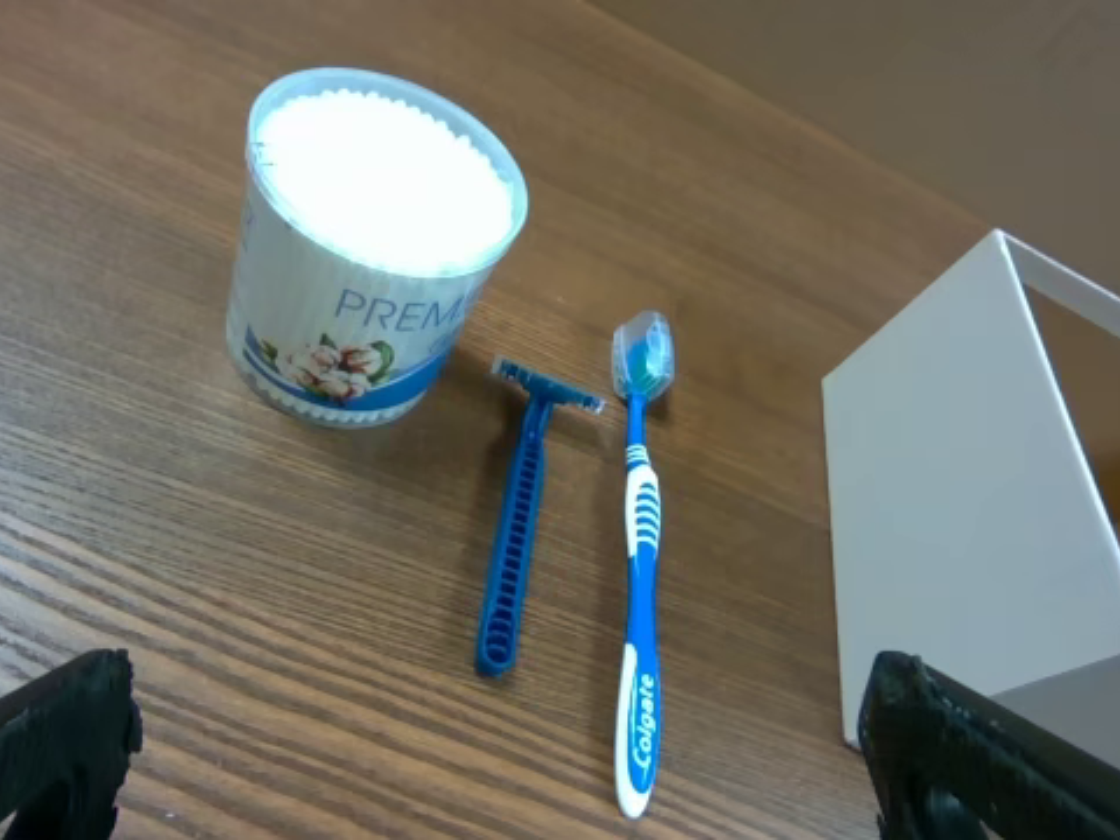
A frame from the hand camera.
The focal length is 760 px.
How wide is the jar, so I know how far to open the claw? Reply in plain English.
The jar measures 7.1 centimeters across.

What size is the jar along its longest edge? Reply in plain English.
The longest visible dimension of the jar is 11.0 centimeters.

Need depth of the jar from the camera. Reply in plain English.
The range from the camera to the jar is 19.7 centimeters.

